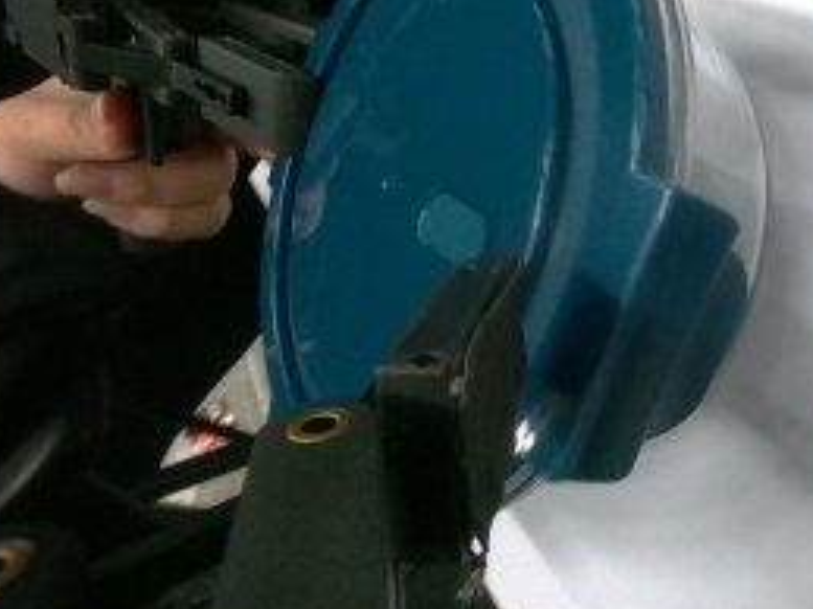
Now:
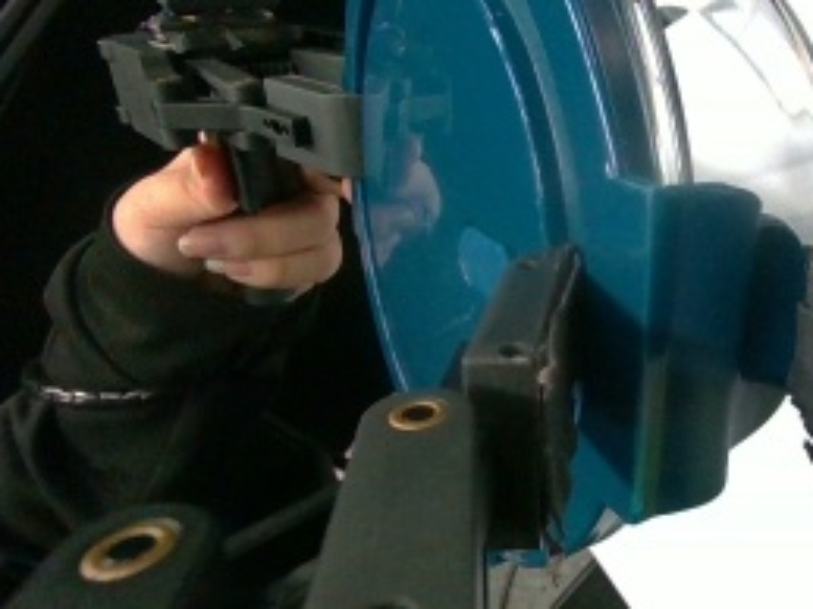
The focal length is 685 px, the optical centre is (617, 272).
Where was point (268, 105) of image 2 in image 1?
moved
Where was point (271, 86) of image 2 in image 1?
moved
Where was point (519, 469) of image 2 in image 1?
on the gripper
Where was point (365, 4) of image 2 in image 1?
moved
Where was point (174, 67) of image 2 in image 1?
moved
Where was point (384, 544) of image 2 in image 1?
on the gripper
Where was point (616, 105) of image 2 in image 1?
moved
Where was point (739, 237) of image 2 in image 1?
moved
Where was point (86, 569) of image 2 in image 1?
on the gripper
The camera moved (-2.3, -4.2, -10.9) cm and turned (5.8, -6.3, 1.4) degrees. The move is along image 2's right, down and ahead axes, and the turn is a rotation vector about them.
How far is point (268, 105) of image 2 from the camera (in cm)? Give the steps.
Match in image 1: it moved, so can't triangulate
Estimated depth ≈ 20.4 cm
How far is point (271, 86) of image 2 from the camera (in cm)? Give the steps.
Match in image 1: it moved, so can't triangulate
Estimated depth ≈ 20.0 cm
